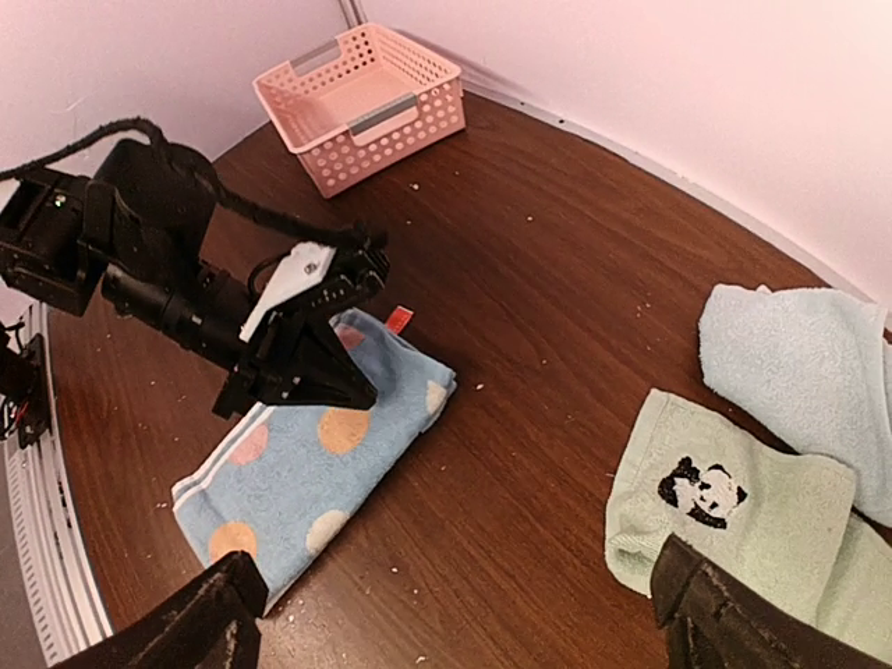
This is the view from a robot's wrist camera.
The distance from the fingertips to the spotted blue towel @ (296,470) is 284 millimetres.
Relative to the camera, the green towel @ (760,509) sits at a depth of 247 millimetres.
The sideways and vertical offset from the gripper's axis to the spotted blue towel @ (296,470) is 124 millimetres to the left and 149 millimetres down.
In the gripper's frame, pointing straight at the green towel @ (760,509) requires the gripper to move down.
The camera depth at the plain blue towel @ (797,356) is 267 millimetres.
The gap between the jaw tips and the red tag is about 331 millimetres.
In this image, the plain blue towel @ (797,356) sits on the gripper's right.
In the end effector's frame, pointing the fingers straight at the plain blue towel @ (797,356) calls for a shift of 237 millimetres to the right and 36 millimetres down.
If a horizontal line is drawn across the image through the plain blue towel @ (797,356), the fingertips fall below it.
